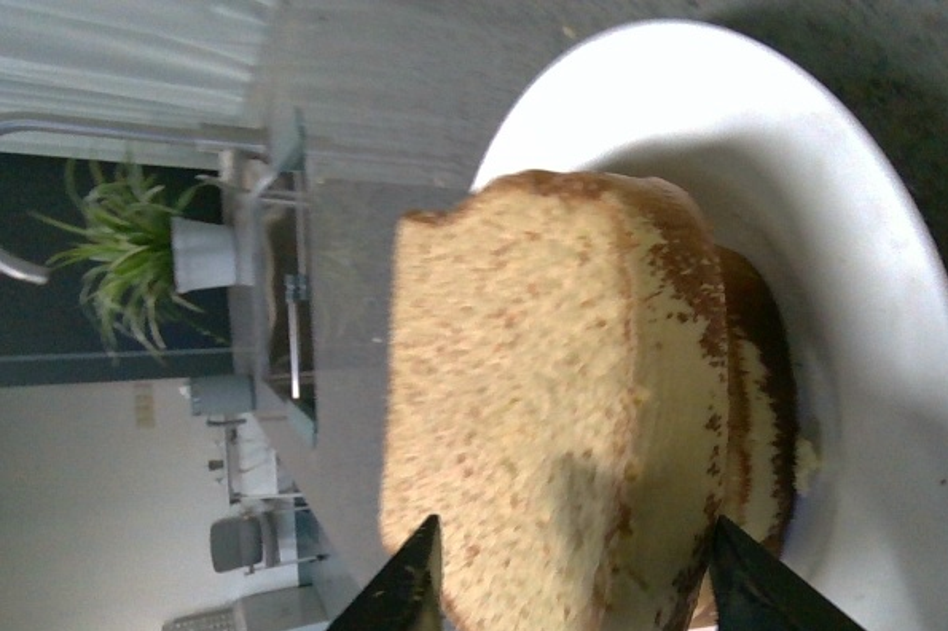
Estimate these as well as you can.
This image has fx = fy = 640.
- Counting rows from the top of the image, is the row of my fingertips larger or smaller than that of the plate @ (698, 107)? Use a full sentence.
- The row number is larger for the fingertips.
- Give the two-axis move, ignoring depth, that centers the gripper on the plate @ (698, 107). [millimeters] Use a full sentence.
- Along its own axes, the gripper should go toward the plate by 31 mm to the right and 55 mm up.
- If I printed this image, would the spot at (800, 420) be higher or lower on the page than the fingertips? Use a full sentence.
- In the image, the spot at (800, 420) appears higher than the fingertips.
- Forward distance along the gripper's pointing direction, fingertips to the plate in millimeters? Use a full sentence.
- For the fingertips to be even with the plate, the arm must advance 67 mm.
